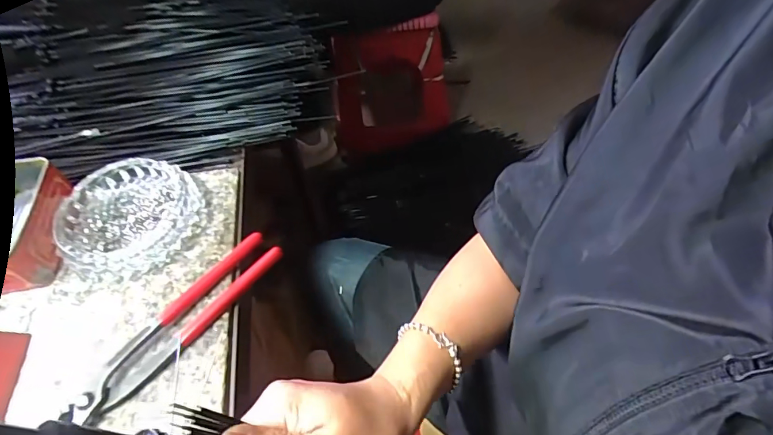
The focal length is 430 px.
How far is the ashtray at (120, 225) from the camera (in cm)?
40.1
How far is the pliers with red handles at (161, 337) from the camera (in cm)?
35.0
